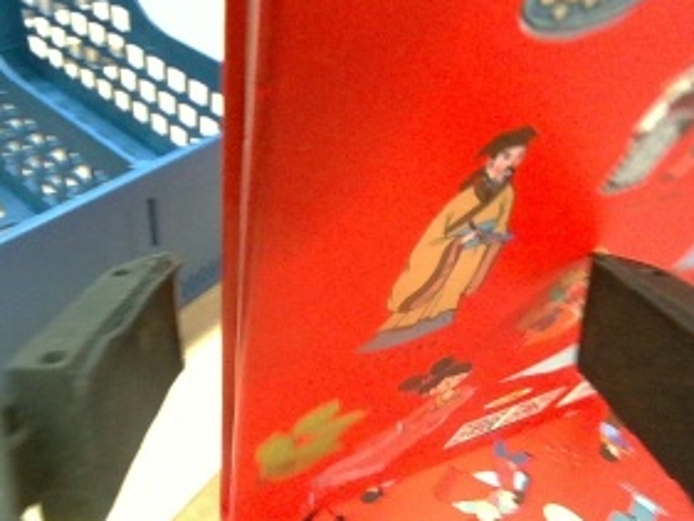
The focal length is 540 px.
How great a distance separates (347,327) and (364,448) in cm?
6.7

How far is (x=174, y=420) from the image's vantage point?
0.22 metres

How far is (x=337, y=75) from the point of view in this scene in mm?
65

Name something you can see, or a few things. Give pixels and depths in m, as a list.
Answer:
- cover (445,201): 0.090 m

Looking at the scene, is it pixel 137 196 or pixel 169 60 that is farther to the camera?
pixel 169 60

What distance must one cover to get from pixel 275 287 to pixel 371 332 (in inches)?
1.17

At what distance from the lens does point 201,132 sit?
0.30 m

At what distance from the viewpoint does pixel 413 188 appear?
0.09 m

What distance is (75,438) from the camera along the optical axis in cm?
6.3

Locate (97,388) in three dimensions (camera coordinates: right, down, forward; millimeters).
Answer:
(-31, 16, 65)

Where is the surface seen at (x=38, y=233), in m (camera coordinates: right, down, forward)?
(-0.098, -0.009, 0.166)

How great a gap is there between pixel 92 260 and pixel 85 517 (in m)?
0.14

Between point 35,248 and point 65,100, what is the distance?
0.790 ft

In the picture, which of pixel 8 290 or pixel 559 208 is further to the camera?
pixel 8 290

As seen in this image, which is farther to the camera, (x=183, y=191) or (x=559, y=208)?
(x=183, y=191)

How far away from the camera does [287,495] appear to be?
16.3cm

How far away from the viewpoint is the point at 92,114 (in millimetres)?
355

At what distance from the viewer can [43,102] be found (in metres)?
0.21
